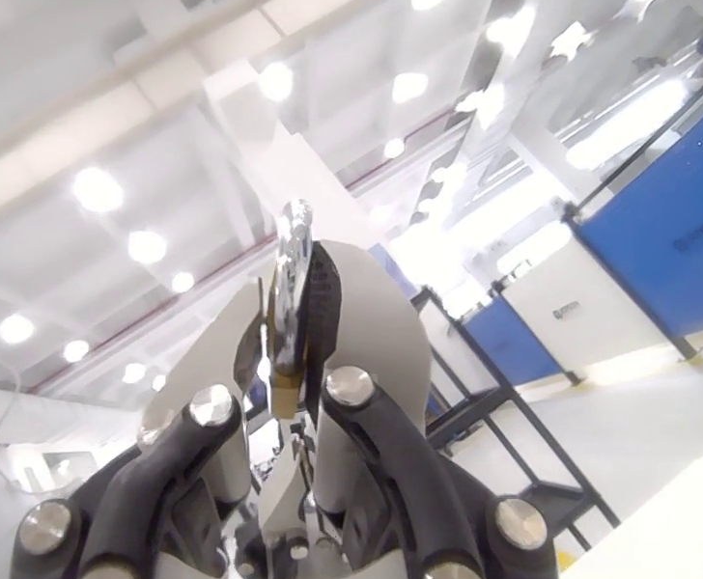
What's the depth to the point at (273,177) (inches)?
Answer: 113.8 inches
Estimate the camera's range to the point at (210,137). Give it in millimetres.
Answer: 3287 millimetres
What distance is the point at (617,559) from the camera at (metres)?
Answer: 0.554 metres
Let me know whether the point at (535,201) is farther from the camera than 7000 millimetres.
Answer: No
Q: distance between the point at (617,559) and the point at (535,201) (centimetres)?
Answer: 526.1 centimetres
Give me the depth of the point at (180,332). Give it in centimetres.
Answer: 532.8 centimetres
